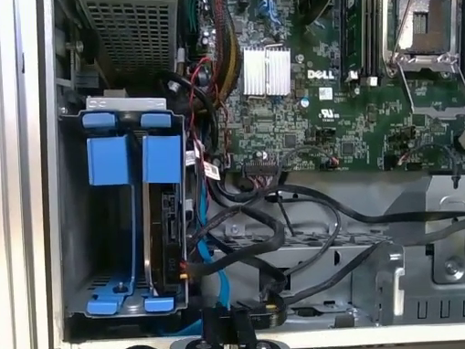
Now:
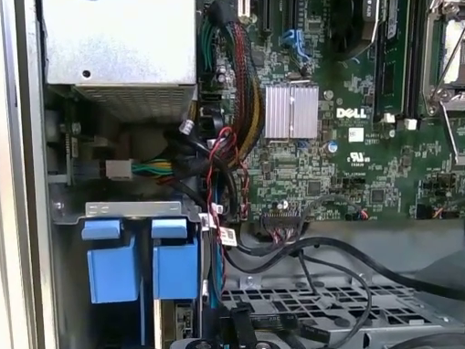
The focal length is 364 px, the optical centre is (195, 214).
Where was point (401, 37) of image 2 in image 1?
[359, 4]
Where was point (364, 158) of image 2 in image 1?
[333, 114]
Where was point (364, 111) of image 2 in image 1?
[331, 72]
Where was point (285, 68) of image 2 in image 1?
[261, 34]
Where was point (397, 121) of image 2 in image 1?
[360, 78]
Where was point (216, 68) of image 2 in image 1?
[200, 31]
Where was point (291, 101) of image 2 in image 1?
[267, 62]
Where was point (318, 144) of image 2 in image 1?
[292, 102]
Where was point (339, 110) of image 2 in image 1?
[309, 71]
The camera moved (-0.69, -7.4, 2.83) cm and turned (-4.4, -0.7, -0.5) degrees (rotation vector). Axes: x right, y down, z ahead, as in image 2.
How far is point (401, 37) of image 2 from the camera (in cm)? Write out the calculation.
Same point in image 1: (359, 4)
Lens distortion: small
Corrected for the turn = (359, 4) rotated by (4.4, 0.7, 0.5) degrees = (375, -35)
Parallax in y = -35 - 37 = -72 px
Pixels from centre = -35 - 214 = -249 px
Depth = (focal length * move down - pixels from centre * move ahead) / parallax = (364 * (-7.4) - (-249) * 2.83) / (-72) = (-2693.6 - (-704.67)) / (-72) = -1988.93 / (-72) = 27.6 cm
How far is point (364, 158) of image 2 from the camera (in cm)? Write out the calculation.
Same point in image 1: (333, 114)
Lens distortion: small
Corrected for the turn = (333, 114) rotated by (4.4, 0.7, 0.5) degrees = (343, 84)
Parallax in y = 84 - 158 = -74 px
Pixels from centre = 84 - 214 = -130 px
Depth = (focal length * move down - pixels from centre * move ahead) / parallax = (364 * (-7.4) - (-130) * 2.83) / (-74) = (-2693.6 - (-367.9)) / (-74) = -2325.7 / (-74) = 31.4 cm
